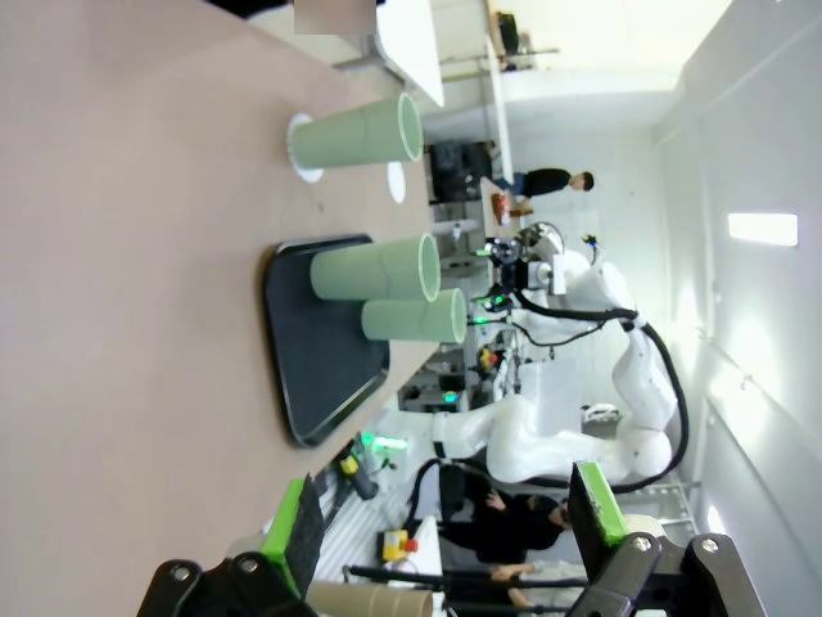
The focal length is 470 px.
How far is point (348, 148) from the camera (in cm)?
56.1
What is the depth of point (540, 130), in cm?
458.1
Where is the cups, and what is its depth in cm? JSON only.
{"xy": [361, 133], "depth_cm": 54.3}
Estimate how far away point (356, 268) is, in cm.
59.2
